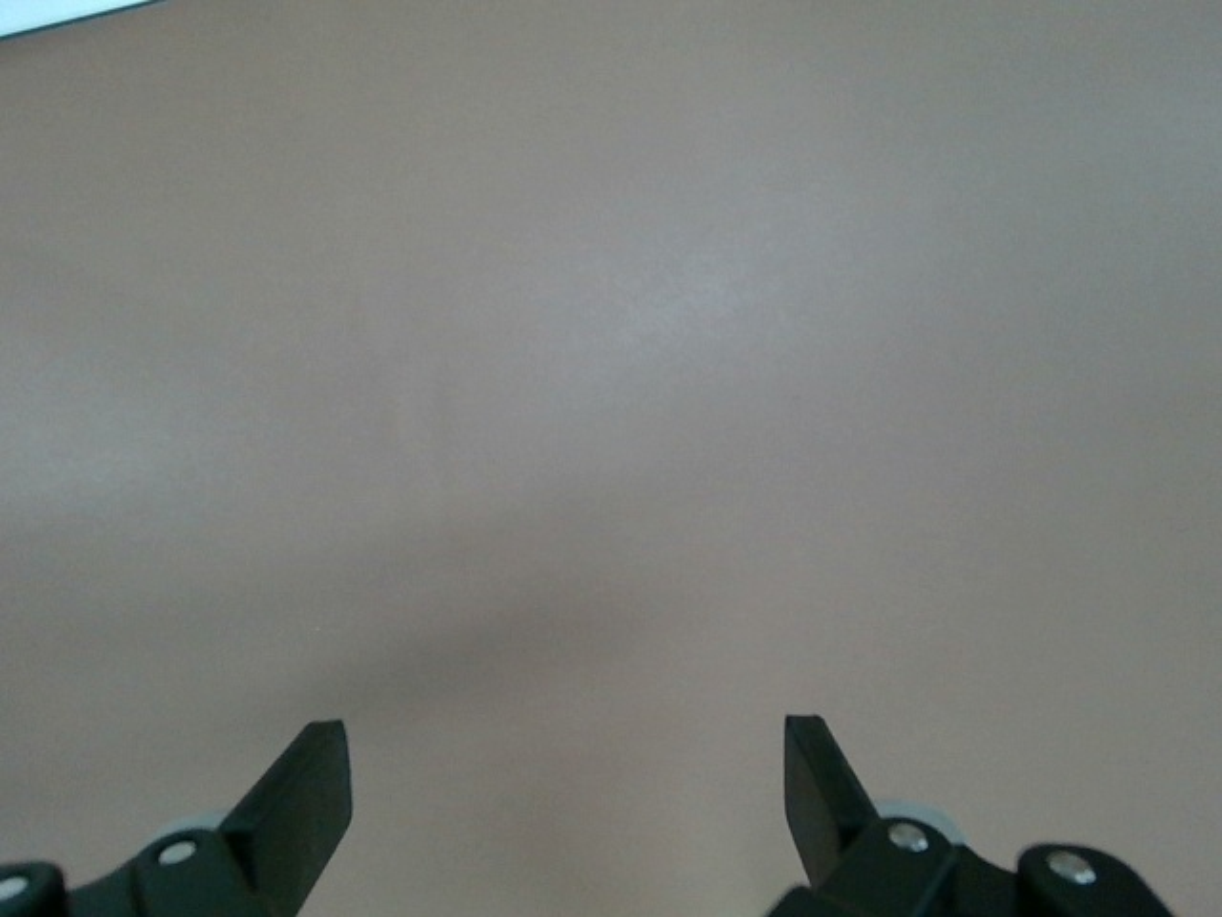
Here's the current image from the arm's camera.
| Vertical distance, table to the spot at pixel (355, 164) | 0 mm. |
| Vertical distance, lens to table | 603 mm. |
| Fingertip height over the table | 446 mm. |
